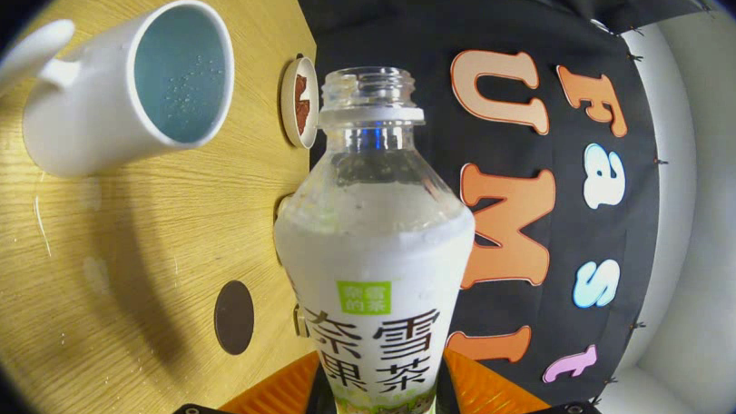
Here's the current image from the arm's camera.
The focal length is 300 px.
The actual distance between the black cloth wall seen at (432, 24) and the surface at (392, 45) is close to 180 mm.
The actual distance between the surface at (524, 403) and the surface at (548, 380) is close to 1158 mm.
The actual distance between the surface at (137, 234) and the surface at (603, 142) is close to 1226 mm.
